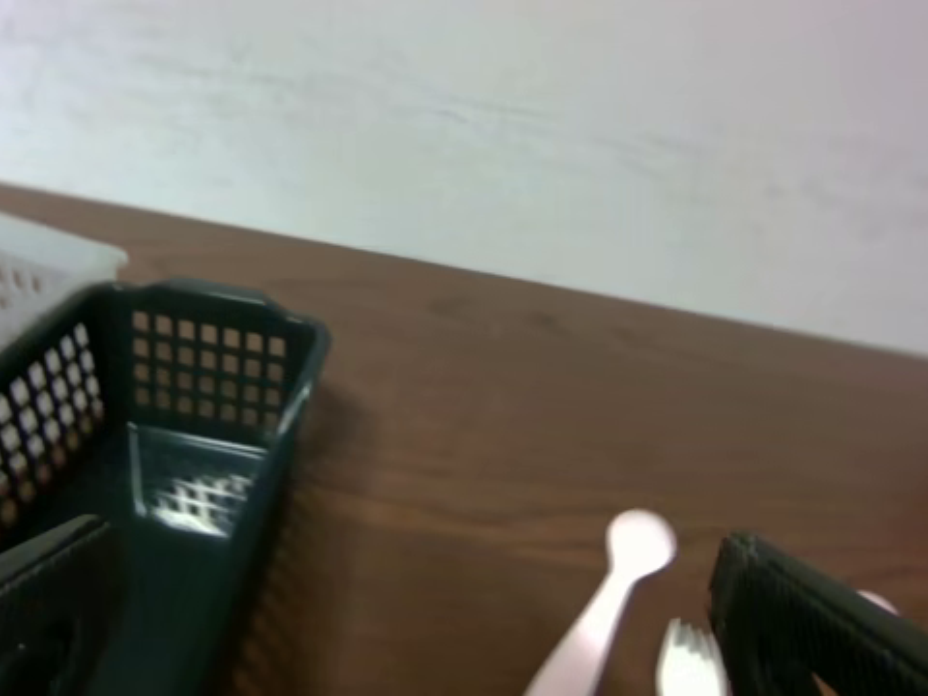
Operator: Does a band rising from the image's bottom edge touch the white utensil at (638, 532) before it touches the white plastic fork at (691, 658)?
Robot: No
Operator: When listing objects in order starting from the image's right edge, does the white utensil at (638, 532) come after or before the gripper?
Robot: Before
